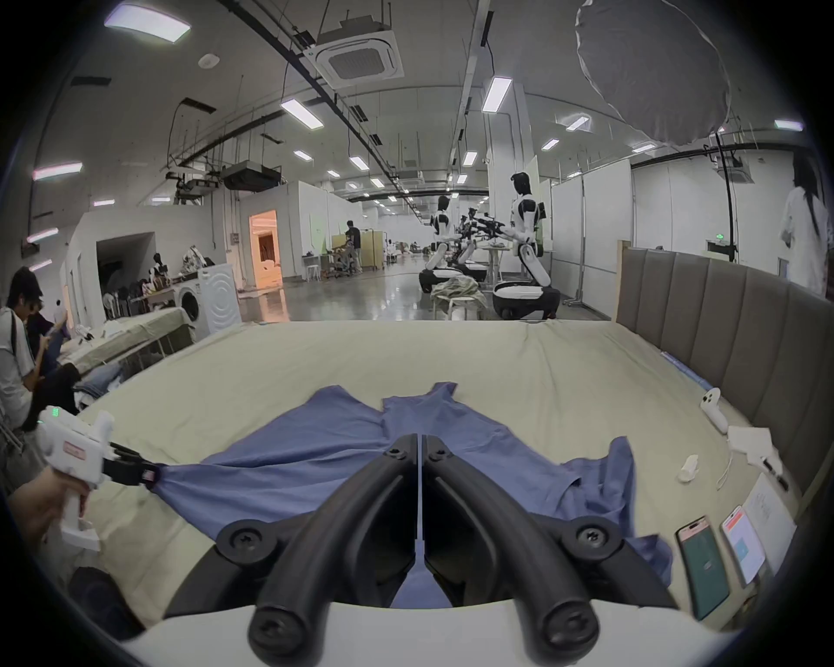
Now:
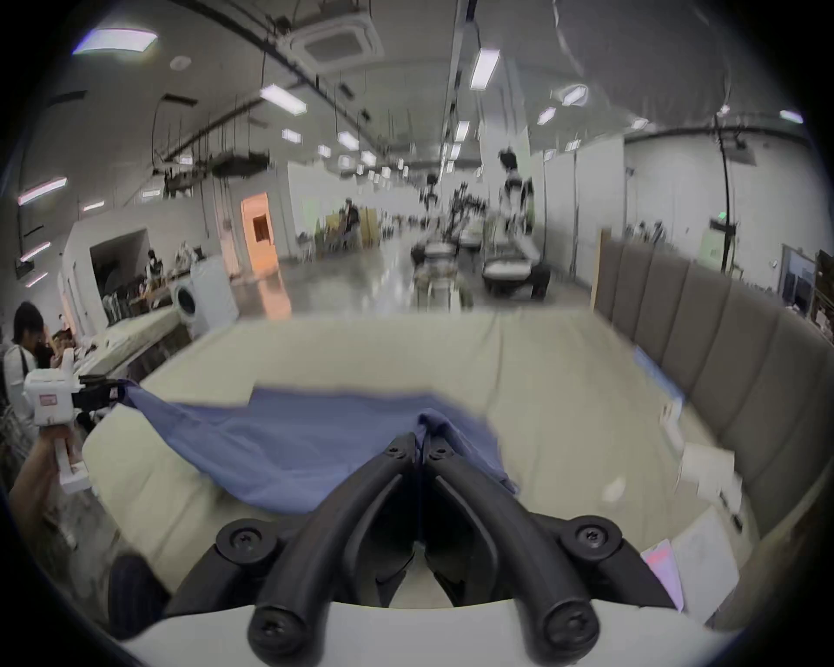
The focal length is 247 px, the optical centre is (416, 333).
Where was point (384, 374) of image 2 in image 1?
[428, 373]
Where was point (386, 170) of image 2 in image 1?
[392, 196]
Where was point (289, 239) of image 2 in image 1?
[294, 258]
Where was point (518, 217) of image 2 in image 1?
[531, 240]
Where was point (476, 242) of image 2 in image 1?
[482, 269]
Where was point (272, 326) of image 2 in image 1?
[284, 327]
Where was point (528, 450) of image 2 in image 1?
[603, 437]
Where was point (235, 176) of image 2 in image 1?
[246, 191]
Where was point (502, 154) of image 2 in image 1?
[515, 175]
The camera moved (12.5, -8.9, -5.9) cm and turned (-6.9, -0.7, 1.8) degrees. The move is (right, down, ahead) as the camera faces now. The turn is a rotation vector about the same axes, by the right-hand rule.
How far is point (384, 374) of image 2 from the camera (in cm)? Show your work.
Match in image 1: (428, 373)
Lens distortion: small
Corrected for the turn = (428, 373) rotated by (6.9, 0.7, -1.8) degrees = (432, 342)
Disparity in x = 432 − 384 = 48 px
Pixels from centre = 432 − 416 = 16 px
Depth = (focal length × move right − pixels from centre × move ahead) / disparity = (247 × 12.5 − 16 × (-5.9)) / 48 = (3087.5 − (-94.4)) / 48 = 3181.9 / 48 = 66.3 cm
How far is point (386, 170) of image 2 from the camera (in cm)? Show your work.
Match in image 1: (392, 196)
Lens distortion: too large to triangulate
Depth by eye ≈ 512.1 cm
